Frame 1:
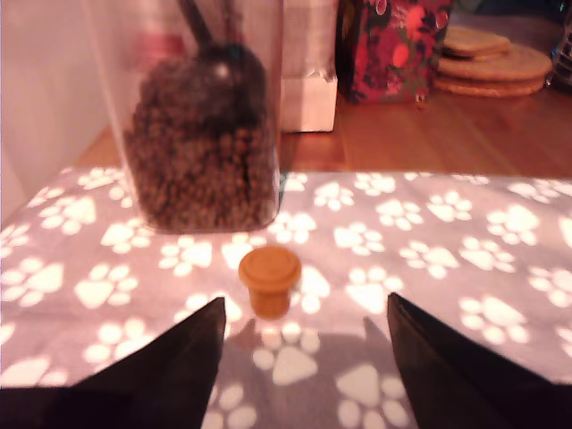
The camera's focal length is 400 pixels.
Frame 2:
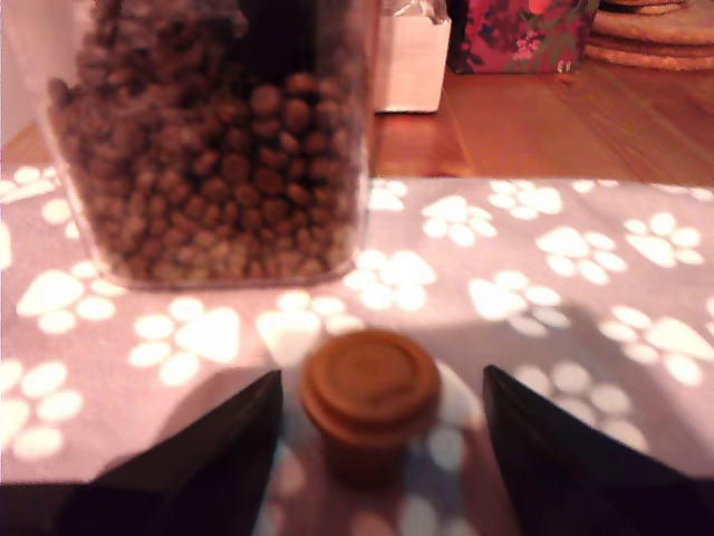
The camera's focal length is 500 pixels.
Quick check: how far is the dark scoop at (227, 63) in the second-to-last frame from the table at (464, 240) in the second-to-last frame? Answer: 18.0cm
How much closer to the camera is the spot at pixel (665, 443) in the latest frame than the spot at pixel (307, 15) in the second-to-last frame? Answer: 20.2cm
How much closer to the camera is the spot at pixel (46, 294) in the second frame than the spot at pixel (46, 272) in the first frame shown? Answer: 6.5cm
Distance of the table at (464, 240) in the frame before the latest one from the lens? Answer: 26.0cm
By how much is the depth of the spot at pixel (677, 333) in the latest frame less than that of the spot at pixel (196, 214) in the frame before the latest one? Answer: 9.0cm
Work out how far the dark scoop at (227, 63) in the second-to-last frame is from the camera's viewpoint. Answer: 20.5cm
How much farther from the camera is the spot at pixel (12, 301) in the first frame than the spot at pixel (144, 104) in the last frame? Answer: 8.2cm
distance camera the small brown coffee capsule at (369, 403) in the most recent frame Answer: 10.1cm
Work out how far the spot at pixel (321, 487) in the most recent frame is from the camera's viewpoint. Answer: 11.9cm
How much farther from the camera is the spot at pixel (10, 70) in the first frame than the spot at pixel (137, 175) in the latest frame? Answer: 33.4cm
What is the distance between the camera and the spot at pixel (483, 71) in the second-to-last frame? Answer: 46.0cm
